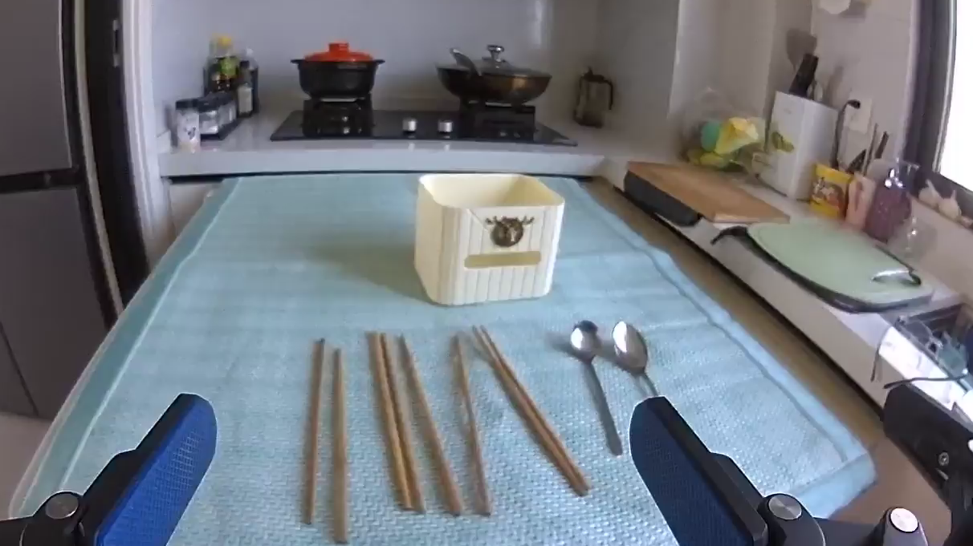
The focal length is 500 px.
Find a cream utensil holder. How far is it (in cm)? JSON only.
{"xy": [488, 232], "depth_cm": 55.6}
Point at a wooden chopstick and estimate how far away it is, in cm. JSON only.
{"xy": [421, 399], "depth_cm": 43.4}
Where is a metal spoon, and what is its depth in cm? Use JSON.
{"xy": [586, 341], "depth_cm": 50.4}
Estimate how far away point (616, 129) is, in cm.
144.9
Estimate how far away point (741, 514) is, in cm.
6.3
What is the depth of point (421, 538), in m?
0.30
